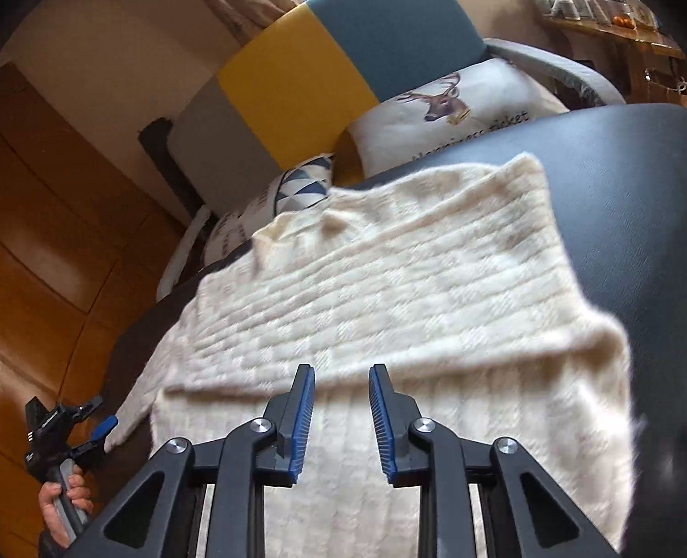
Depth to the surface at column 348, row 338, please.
Approx. 18.5 centimetres.
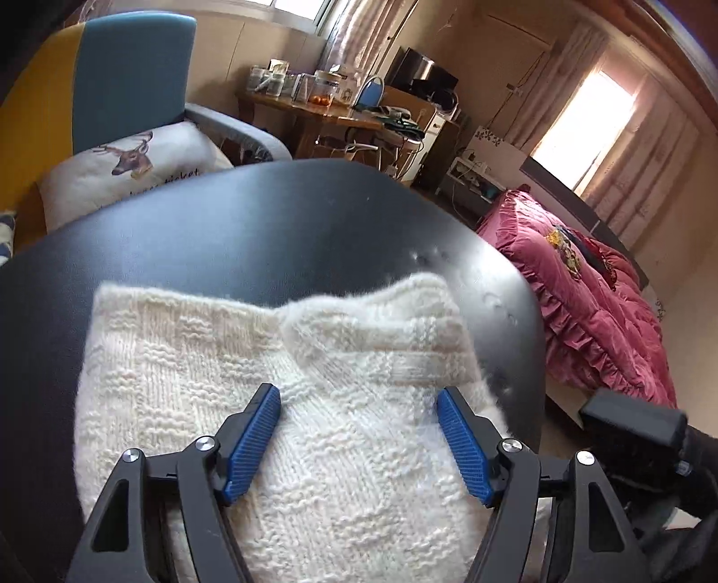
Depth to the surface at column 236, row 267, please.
Approx. 23.8 centimetres.
